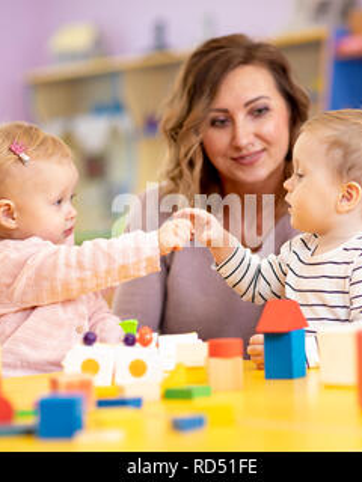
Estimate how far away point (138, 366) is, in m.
1.71
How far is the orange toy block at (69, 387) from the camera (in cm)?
152.6
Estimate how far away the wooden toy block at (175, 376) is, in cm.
170.8
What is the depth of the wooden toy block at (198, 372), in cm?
174.6
